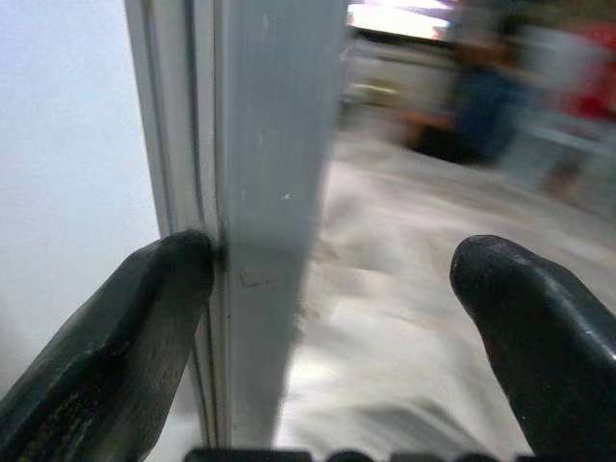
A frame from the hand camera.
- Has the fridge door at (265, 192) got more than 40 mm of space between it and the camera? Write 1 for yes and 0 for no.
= 1
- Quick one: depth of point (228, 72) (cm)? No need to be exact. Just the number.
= 7
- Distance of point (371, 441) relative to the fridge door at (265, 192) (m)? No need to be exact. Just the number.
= 0.86
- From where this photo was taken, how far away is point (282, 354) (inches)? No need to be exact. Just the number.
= 5
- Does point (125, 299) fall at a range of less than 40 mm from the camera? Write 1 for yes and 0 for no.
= 0
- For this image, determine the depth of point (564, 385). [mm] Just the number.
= 66
